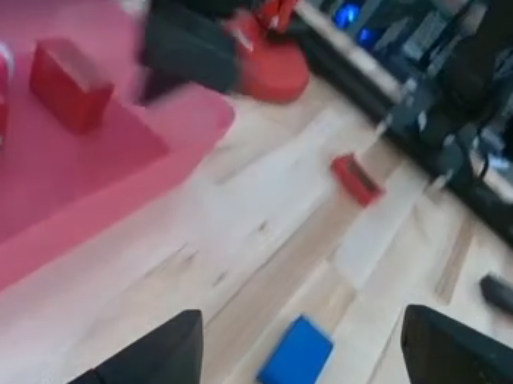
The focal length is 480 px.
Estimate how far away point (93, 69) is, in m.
0.361
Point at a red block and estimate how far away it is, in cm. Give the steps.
Position in the image: (72, 88)
Edge pixels: (46, 104), (92, 61)
Span in pixels = √((92 − 46)² + (104 − 61)²) = 63 px
Actual span ≈ 5.0 cm
Distance from the camera = focal length × actual span ÷ span in pixels = 480 × 5.0 ÷ 63 = 38.1 cm
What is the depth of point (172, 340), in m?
0.085
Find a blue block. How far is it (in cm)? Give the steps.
Position in the image: (289, 373)
Edge pixels: (275, 347), (318, 376)
Span in pixels = √((318 − 275)² + (376 − 347)²) = 52 px
Actual span ≈ 3.7 cm
Distance from the camera = focal length × actual span ÷ span in pixels = 480 × 3.7 ÷ 52 = 34.2 cm
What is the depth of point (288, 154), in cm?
51.5
